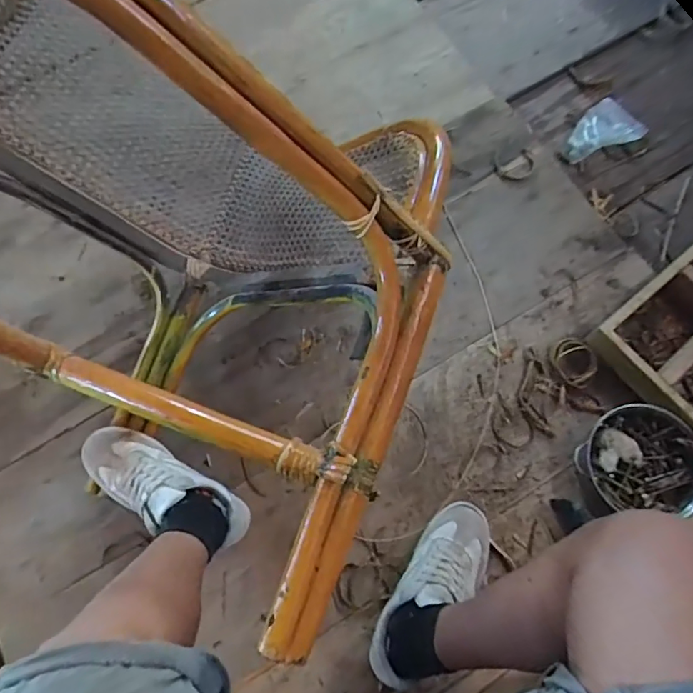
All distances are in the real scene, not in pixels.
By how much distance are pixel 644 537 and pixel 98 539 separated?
2.400 feet

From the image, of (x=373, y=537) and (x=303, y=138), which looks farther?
(x=373, y=537)

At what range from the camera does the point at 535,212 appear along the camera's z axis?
0.941 metres

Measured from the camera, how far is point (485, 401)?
83.8cm

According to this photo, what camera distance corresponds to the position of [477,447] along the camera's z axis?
2.671ft

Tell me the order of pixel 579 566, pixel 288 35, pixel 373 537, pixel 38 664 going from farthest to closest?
pixel 288 35 → pixel 373 537 → pixel 579 566 → pixel 38 664

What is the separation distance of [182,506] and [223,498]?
64 mm

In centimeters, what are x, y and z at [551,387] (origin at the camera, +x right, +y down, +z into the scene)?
(33.3, 6.7, 83.6)

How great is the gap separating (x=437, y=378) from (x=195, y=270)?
1.382ft

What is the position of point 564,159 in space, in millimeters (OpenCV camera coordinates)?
(420, -360, 988)

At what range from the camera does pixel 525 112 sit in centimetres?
104.4

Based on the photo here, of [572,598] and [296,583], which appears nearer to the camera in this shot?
[296,583]

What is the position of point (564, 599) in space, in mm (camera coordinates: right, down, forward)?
(197, 228, 463)

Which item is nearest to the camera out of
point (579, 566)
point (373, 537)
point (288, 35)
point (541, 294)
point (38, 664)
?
point (38, 664)

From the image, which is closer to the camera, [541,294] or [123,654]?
[123,654]

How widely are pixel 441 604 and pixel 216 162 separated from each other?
74.0 centimetres

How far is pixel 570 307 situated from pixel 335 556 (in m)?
0.662

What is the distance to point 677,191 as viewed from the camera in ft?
3.176

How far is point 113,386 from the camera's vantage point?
485mm

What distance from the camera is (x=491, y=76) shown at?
1.030 meters

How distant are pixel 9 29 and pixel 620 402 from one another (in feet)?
3.359

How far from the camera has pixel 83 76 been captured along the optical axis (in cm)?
71.8

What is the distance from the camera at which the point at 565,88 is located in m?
1.050
